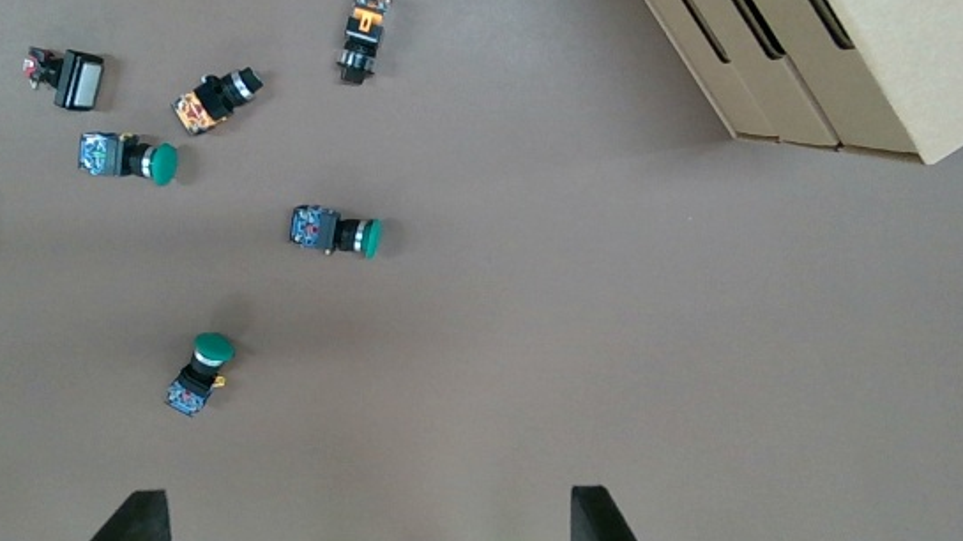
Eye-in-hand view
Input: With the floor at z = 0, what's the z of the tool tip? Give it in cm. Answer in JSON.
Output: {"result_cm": 48.6}
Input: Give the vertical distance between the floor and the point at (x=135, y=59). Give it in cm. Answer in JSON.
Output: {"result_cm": 0.0}
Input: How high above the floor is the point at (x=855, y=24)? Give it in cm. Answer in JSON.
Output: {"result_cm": 25.1}
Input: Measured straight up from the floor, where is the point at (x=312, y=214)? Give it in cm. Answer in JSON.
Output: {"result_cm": 2.5}
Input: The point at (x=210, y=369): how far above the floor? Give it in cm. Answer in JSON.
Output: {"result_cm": 2.8}
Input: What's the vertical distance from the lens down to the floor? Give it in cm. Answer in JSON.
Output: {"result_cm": 63.2}
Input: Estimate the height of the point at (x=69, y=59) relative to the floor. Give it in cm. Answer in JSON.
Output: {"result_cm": 3.1}
